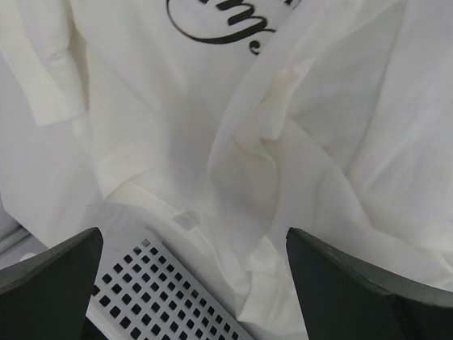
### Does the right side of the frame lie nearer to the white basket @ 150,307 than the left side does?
no

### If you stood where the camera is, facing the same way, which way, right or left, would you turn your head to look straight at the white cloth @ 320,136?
right

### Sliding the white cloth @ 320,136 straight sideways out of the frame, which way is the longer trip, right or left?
left

